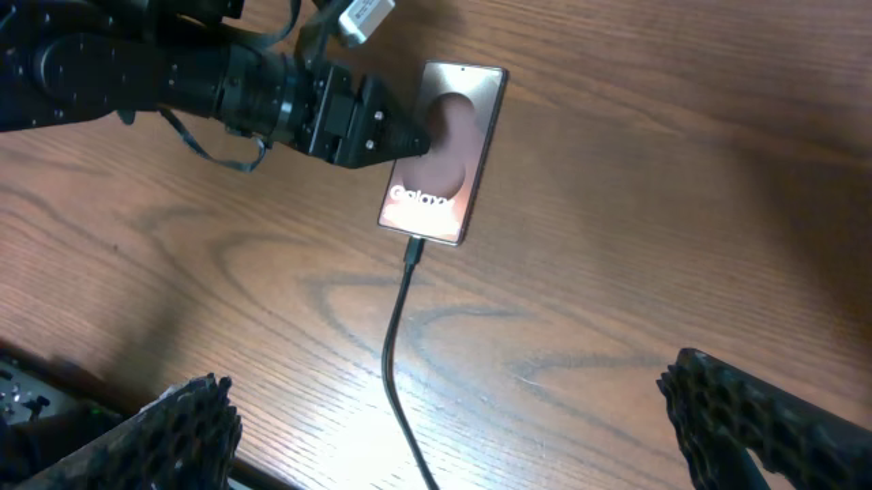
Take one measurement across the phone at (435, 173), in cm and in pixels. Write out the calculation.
Actual size ≈ 16.1 cm
Endpoints: (419, 235), (465, 64)
Size in the image = √((465 − 419)² + (235 − 64)²) = 177 px
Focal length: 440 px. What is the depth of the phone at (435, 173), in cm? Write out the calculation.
Distance from the camera = focal length × actual size ÷ size in the image = 440 × 16.1 ÷ 177 = 40.0 cm
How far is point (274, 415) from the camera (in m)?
0.384
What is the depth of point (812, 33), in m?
0.355
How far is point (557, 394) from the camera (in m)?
0.344
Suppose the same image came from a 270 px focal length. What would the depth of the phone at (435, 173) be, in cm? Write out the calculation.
Distance from the camera = focal length × actual size ÷ size in the image = 270 × 16.1 ÷ 177 = 24.6 cm
